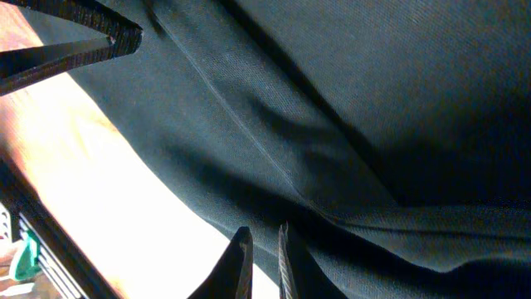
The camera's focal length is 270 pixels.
Question: Does the black fabric at column 325, row 115 lie on the left-hand or right-hand side of the gripper?
Answer: right

Question: The black fabric at column 325, row 115: how far in front of the fingers, along the direction the hand points? Measure in centimetres.
Answer: 3.9 centimeters

Question: In the wrist camera image, does the gripper need to move up or down to point straight at the black fabric at column 325, row 115?
Answer: up

